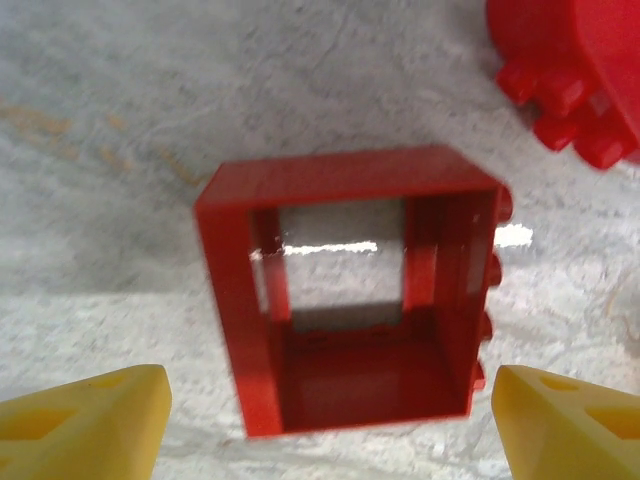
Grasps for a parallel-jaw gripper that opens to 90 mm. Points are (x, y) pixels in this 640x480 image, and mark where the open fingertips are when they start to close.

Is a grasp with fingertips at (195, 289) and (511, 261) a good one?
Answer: Yes

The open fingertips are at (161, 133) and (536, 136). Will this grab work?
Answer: No

